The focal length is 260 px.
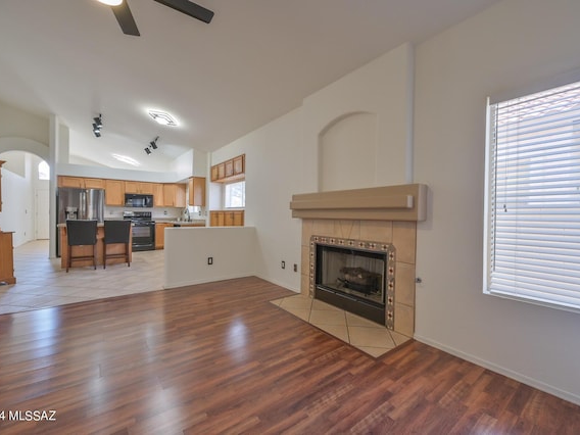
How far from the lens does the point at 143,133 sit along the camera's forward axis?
20.6 feet

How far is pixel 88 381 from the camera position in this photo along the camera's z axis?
174 cm

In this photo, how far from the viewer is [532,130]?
5.77 ft

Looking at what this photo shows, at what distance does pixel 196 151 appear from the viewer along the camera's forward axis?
6.73 metres

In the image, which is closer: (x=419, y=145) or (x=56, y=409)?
(x=56, y=409)

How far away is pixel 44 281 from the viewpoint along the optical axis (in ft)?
13.8

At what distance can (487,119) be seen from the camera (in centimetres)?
192

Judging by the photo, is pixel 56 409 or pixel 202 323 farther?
pixel 202 323

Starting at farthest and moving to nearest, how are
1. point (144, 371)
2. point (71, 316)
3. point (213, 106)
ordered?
point (213, 106) > point (71, 316) > point (144, 371)

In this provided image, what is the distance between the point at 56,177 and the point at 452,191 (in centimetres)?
843

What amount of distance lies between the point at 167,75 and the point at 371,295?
12.8 ft

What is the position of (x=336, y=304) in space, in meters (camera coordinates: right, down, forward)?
(0.57, 1.07, 3.14)

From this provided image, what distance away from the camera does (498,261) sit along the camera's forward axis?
74.3 inches

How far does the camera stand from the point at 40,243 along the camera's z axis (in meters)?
8.91

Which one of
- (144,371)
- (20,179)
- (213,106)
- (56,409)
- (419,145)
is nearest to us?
(56,409)

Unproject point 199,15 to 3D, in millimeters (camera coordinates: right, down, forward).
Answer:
(-754, -1690, 2169)

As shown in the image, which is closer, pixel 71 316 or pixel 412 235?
pixel 412 235

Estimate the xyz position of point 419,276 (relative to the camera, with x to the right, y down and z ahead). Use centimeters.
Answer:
(117, 53, 230)

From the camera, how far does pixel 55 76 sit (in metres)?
4.24

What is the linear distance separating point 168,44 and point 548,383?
4492 mm

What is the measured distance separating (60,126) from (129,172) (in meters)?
1.80

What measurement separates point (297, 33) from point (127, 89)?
10.5ft

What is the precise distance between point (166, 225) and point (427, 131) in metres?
7.51
